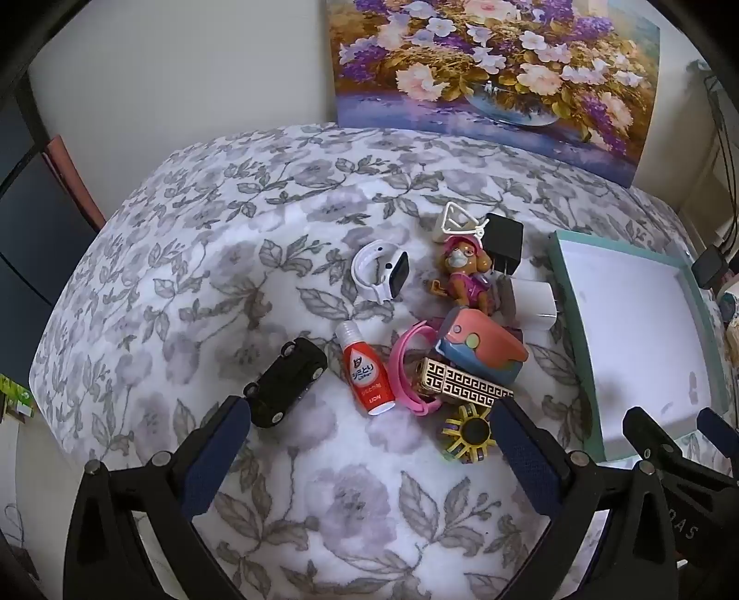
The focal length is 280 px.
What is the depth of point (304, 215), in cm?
31.2
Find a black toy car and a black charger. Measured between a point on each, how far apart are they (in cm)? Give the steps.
Black toy car: pixel (289, 383), depth ≈ 19.0 cm
Black charger: pixel (505, 243), depth ≈ 24.0 cm
Gap in the image plane ≈ 21.9 cm
Depth gap = 24.0 - 19.0 = 5.0 cm
Straight-line distance = sqrt(gap in the image plane^2 + depth gap^2) = sqrt(21.9^2 + 5.0^2) = 22.5 cm
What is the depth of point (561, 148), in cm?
34.7
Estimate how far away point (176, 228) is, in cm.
34.1
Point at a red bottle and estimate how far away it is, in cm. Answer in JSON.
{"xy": [366, 374], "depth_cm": 19.7}
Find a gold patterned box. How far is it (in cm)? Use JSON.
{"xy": [467, 386], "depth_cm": 17.7}
